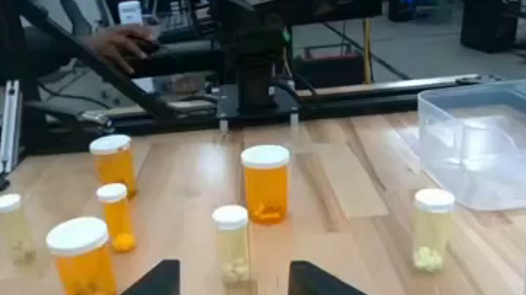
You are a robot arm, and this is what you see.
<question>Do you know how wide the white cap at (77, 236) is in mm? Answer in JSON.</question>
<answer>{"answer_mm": 43}</answer>
